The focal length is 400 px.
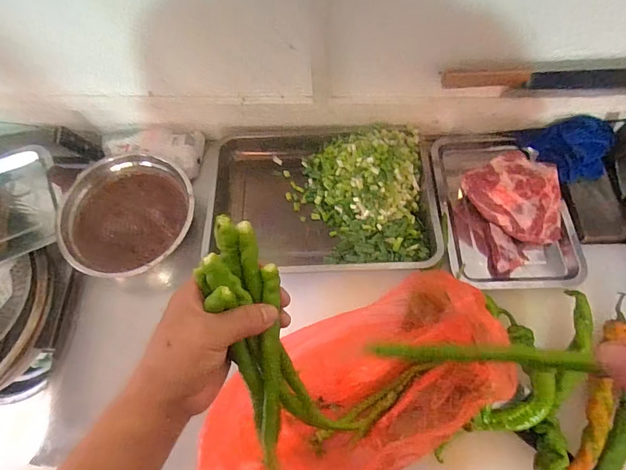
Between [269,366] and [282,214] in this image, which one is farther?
[282,214]

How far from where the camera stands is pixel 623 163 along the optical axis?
0.724 metres

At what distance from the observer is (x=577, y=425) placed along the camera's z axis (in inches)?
21.22

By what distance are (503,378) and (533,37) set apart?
19.03 inches

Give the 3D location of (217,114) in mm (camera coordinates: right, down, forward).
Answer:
(-177, -224, 737)

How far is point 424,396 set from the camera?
54.9cm

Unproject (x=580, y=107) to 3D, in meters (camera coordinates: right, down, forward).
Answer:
(0.468, -0.223, 0.695)

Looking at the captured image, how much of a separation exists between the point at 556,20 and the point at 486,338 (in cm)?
45.2

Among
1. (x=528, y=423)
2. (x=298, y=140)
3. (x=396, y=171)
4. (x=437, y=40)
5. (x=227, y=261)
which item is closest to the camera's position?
(x=227, y=261)

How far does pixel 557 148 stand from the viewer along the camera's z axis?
2.335 feet

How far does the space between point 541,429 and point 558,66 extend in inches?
20.73

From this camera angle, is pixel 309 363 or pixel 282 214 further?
pixel 282 214

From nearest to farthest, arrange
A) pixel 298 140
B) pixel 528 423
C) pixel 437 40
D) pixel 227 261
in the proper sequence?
1. pixel 227 261
2. pixel 528 423
3. pixel 437 40
4. pixel 298 140

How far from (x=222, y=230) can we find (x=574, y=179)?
64.9 centimetres

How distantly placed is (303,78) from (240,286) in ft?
1.422

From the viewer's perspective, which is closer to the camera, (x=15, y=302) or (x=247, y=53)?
(x=247, y=53)

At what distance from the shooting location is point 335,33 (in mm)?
594

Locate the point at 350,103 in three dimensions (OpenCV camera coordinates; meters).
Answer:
(0.066, -0.230, 0.697)

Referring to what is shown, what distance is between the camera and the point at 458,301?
528mm

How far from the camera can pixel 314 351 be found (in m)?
0.591

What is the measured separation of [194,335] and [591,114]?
0.791 meters

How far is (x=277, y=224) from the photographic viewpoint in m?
0.724

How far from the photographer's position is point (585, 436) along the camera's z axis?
534mm
